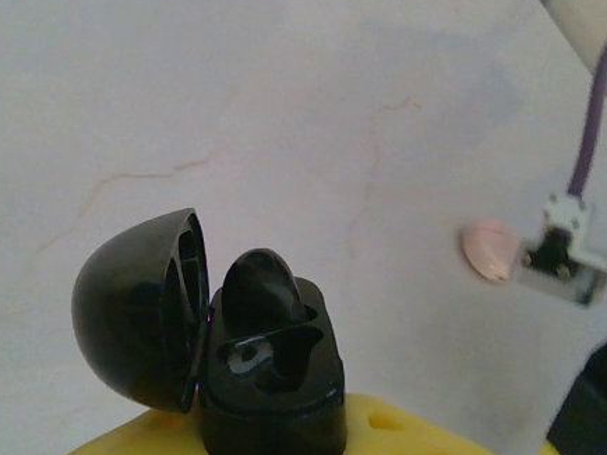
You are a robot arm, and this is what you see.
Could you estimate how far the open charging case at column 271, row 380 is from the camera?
7.8 centimeters
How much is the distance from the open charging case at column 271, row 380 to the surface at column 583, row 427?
23.1 centimeters
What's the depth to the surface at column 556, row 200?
27.7 centimeters
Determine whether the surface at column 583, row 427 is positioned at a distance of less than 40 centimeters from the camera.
yes
